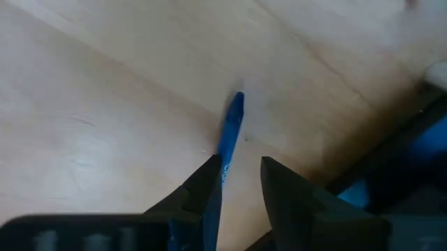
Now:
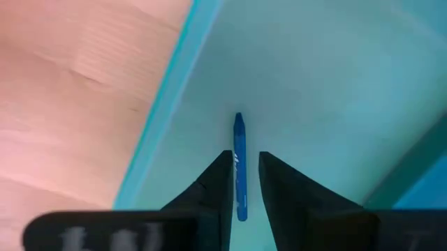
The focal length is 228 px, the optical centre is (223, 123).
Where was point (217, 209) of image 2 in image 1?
on the gripper
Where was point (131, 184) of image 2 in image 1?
out of view
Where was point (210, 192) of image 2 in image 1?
on the gripper
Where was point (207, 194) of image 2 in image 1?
on the gripper
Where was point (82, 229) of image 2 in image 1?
on the gripper
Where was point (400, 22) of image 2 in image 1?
out of view
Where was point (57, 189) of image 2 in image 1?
out of view
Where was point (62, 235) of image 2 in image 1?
on the gripper
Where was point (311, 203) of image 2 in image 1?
on the gripper
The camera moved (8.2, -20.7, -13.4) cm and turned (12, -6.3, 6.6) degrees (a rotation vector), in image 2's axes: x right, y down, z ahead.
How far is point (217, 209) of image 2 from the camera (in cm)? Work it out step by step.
Match in image 1: it moves with the camera, so can't triangulate
Depth ≈ 6.2 cm
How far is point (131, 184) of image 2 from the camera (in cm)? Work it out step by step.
Match in image 1: out of view, so can't triangulate
Depth ≈ 16.9 cm
